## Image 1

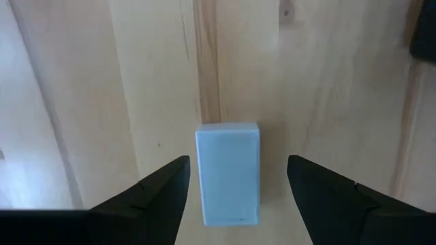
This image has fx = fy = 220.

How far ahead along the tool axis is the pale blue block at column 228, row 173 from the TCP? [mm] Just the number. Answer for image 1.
12
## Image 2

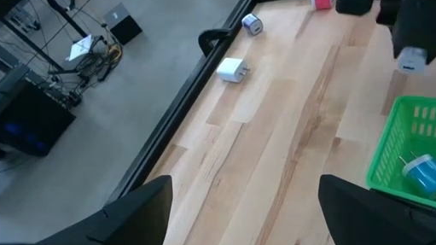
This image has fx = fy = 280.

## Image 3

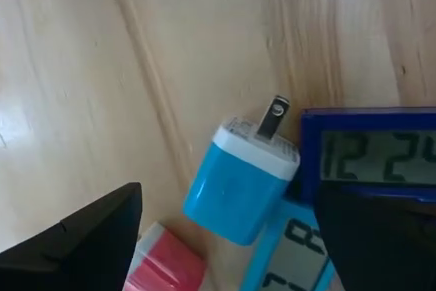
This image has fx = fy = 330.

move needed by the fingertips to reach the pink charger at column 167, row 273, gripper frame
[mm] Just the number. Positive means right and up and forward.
(-24, -49, +16)
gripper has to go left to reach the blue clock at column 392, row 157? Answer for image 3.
No
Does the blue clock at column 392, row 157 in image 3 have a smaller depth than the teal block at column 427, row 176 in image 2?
Yes
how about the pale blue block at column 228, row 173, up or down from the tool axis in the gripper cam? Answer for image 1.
down
